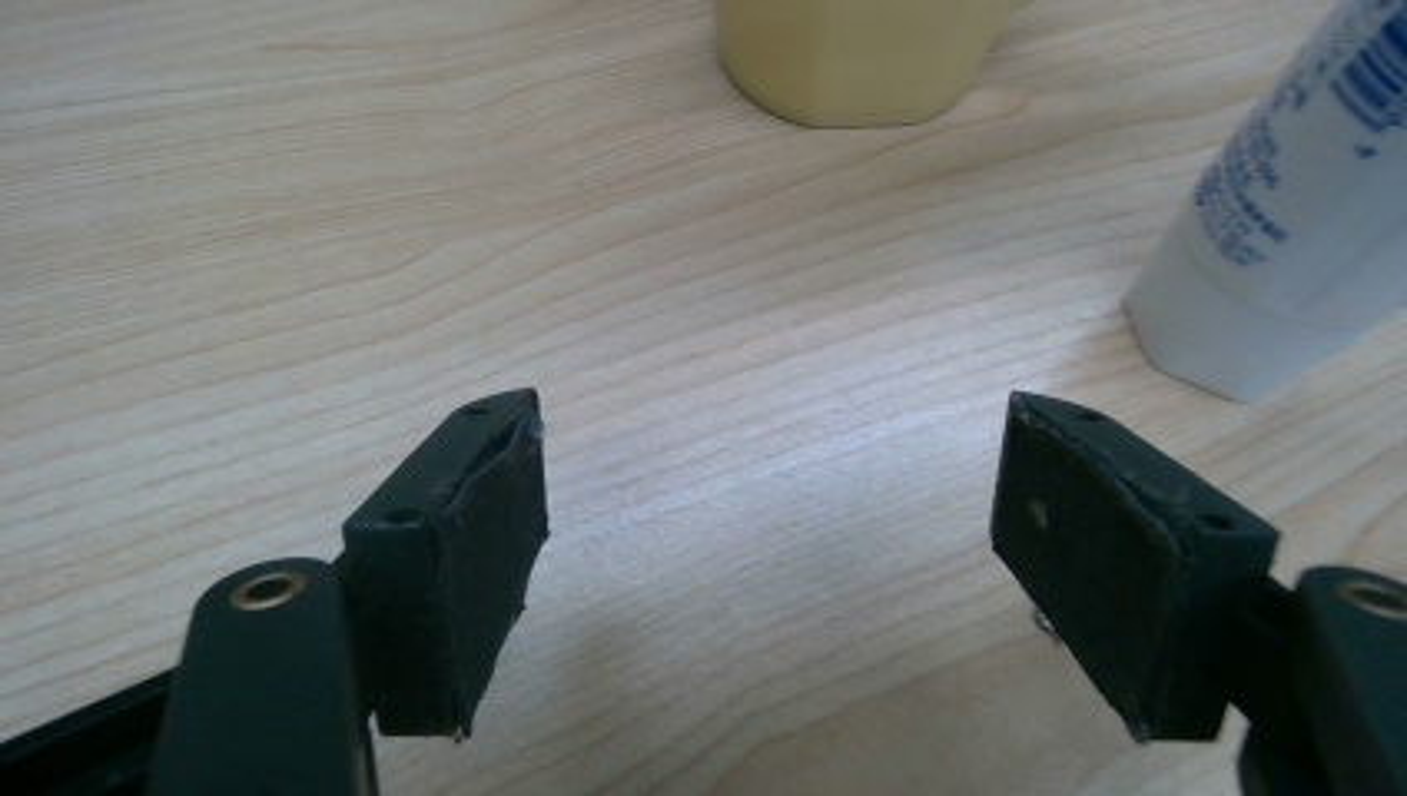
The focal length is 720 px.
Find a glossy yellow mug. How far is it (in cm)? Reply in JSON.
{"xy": [841, 61], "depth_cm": 16.8}
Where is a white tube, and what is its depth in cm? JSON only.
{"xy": [1272, 280], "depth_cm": 11.8}
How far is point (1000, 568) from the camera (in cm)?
12.5
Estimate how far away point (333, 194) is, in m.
0.172
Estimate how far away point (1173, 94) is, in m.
0.195
